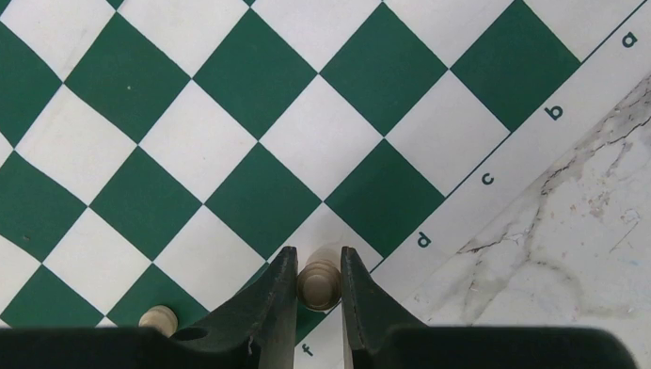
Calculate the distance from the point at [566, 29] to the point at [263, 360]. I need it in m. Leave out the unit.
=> 0.165
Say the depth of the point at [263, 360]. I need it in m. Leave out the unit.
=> 0.066
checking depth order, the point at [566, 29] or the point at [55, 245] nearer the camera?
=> point at [566, 29]
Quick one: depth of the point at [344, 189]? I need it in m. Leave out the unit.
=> 0.173
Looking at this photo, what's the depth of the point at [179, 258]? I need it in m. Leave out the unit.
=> 0.183
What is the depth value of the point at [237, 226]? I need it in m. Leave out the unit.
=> 0.179
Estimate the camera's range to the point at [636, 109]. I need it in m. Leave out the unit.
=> 0.160
